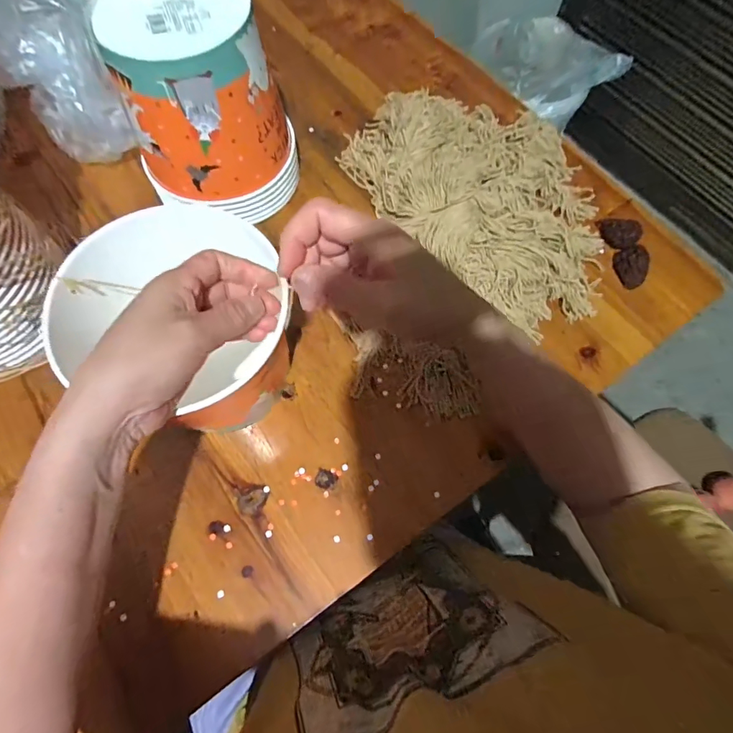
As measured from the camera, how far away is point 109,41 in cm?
33.7

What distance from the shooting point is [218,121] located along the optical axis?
36.9 centimetres

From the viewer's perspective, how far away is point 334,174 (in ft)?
1.668

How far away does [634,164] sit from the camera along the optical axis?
138.0 centimetres

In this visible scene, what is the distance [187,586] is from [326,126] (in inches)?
20.79

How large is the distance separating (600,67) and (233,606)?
1.261 metres

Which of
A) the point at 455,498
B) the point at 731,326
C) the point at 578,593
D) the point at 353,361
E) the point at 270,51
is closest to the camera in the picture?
the point at 578,593

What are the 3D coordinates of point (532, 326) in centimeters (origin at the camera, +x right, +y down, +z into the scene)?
(16.9, -4.1, 43.3)

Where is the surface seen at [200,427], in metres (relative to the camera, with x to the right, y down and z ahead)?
(-0.156, 0.057, 0.400)

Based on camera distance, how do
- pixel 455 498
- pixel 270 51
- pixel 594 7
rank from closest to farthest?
1. pixel 455 498
2. pixel 270 51
3. pixel 594 7

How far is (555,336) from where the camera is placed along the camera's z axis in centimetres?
43.4

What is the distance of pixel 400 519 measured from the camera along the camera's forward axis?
1.238 feet

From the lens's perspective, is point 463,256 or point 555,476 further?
point 463,256

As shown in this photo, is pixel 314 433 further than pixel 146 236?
Yes

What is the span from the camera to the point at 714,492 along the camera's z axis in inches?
24.72

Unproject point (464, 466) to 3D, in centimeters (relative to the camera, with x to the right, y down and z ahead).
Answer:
(9.0, 9.1, 39.0)

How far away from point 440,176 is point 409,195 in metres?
0.039

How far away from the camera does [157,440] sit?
1.287ft

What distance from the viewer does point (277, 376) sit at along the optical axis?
0.411 m

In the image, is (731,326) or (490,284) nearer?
(490,284)

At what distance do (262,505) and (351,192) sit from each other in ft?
1.173

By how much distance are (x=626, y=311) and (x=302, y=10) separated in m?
0.612

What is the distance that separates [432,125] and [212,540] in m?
0.471
